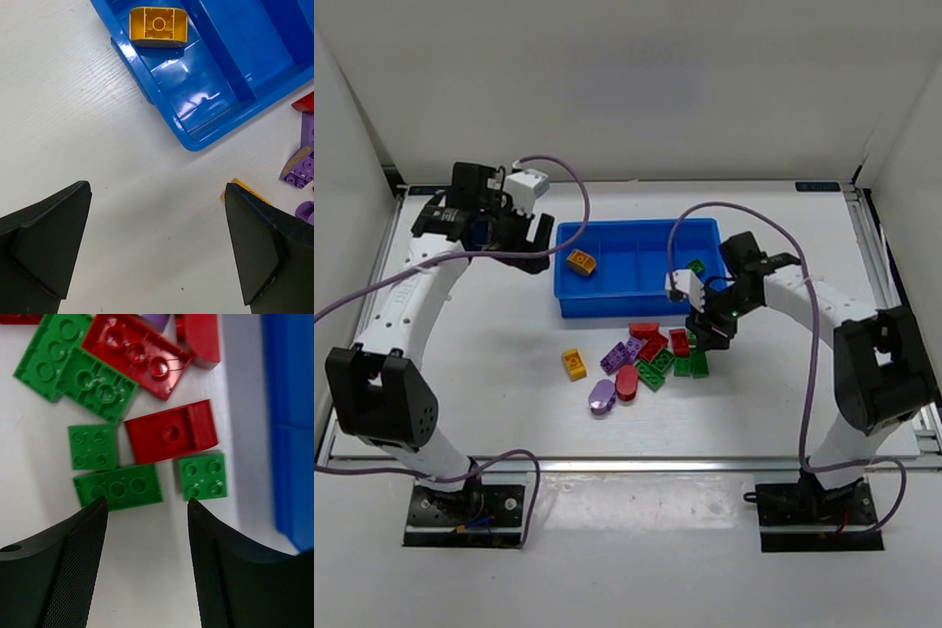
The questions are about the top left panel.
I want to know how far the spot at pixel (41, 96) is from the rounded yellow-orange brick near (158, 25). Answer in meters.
~0.164 m
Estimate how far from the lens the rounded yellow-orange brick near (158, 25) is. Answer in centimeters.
~28.5 cm
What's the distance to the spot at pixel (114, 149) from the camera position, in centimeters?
~34.4 cm
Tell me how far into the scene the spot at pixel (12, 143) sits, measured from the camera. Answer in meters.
~0.342 m
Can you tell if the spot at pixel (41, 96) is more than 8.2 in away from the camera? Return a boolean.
True
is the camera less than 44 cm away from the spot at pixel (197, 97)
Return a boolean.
True
